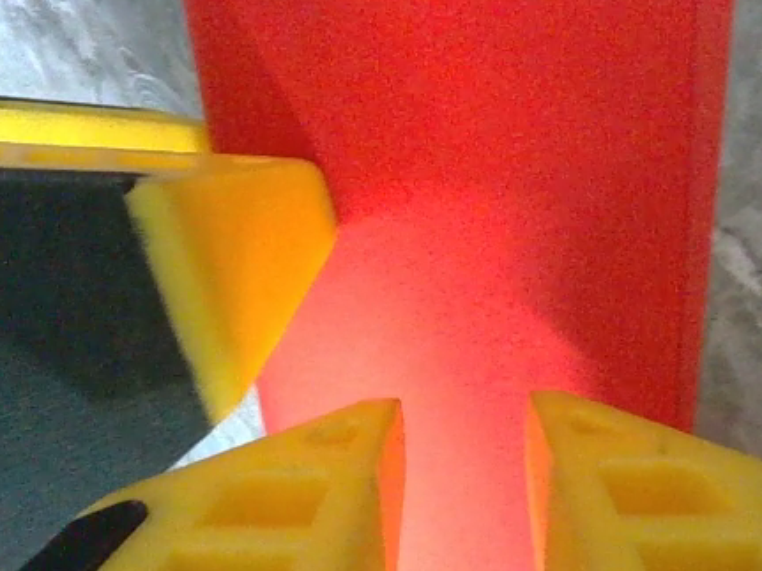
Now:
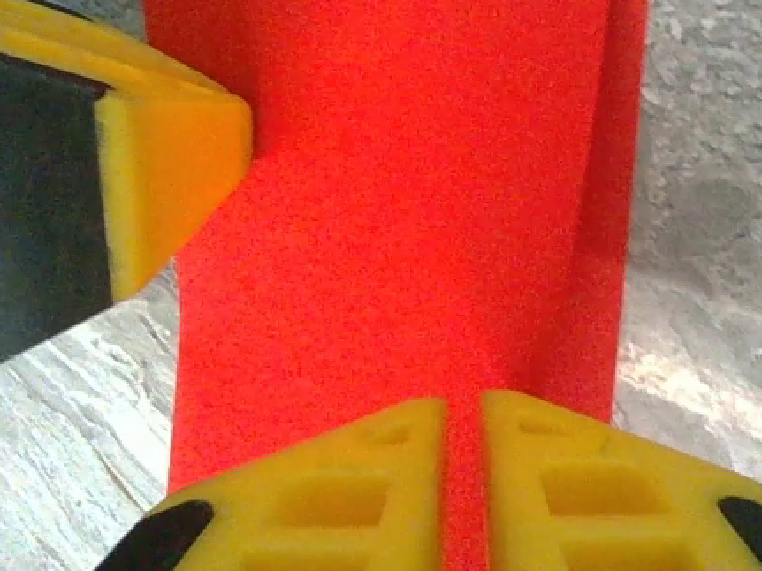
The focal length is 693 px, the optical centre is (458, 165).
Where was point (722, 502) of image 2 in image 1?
on the gripper
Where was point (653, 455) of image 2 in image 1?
on the gripper
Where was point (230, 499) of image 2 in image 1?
on the gripper
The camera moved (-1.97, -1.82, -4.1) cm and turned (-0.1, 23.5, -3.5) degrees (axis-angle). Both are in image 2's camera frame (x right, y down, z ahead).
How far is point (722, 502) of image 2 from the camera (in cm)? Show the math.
Same point in image 1: it moves with the camera, so can't triangulate
Estimated depth: about 6.2 cm
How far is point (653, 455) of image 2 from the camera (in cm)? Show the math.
Same point in image 1: it moves with the camera, so can't triangulate
Estimated depth: about 7.2 cm
